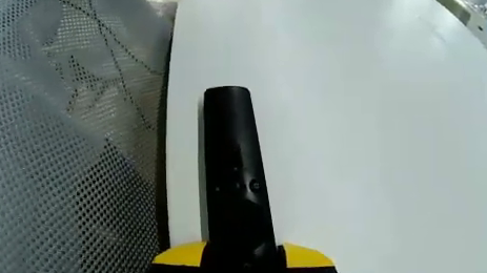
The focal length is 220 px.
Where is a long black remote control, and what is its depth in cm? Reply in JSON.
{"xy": [241, 248], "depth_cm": 10.5}
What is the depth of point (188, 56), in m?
0.217
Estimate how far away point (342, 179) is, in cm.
14.8
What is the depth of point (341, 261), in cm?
11.6
